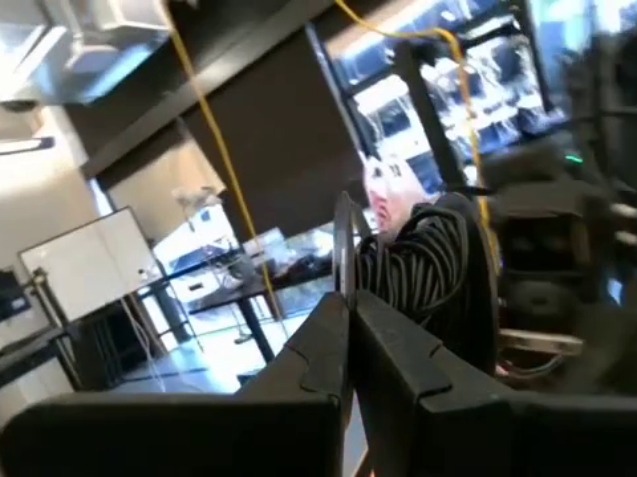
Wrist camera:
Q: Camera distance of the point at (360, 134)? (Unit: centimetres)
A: About 340.8 centimetres
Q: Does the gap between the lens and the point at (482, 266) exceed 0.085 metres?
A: Yes
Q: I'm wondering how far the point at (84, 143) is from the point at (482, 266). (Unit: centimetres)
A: About 493.7 centimetres
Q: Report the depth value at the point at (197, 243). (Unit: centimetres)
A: About 404.7 centimetres
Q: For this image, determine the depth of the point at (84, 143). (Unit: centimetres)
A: About 429.8 centimetres
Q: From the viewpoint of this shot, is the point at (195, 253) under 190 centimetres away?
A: No
